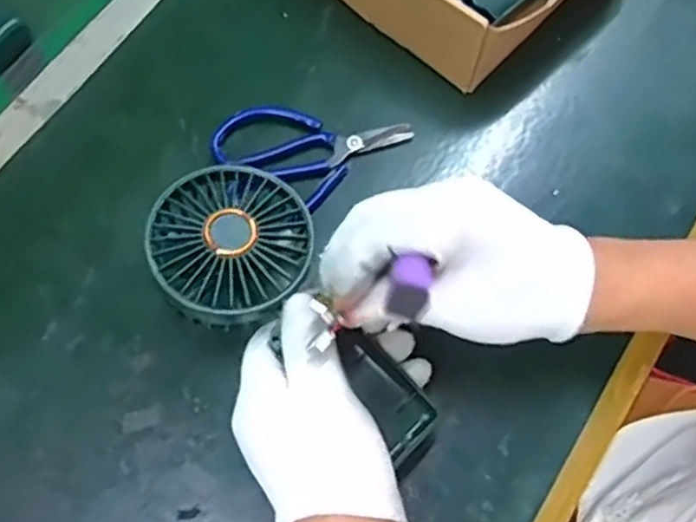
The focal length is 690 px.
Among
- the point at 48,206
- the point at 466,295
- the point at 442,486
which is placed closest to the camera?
the point at 466,295

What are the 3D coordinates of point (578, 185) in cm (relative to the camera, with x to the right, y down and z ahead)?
(14.7, -4.9, 44.4)

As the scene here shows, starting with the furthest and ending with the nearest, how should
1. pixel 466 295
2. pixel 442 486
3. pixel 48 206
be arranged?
pixel 48 206, pixel 442 486, pixel 466 295

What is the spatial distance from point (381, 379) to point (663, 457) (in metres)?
0.244

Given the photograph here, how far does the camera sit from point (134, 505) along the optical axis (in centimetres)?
38.0

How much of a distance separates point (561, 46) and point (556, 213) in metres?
0.126

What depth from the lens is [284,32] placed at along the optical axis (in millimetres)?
482

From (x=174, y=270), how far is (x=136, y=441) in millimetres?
113

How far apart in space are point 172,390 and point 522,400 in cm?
20.3

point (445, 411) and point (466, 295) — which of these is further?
point (445, 411)

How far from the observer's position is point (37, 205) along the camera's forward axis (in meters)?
0.430

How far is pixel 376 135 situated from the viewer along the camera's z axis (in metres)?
0.450

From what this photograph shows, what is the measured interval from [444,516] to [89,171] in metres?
0.301

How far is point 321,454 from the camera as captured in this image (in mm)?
320

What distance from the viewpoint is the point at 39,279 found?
1.384ft

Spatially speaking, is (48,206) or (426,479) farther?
(48,206)

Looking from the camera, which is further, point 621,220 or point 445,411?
point 621,220

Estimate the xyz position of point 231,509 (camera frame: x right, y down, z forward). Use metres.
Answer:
(-0.065, 0.136, 0.378)

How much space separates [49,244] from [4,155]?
78mm

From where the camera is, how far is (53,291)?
0.421 metres

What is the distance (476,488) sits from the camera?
38.5 cm

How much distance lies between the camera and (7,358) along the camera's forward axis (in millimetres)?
406

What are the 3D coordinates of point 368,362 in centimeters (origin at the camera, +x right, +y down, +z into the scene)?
(1.0, 5.4, 36.8)
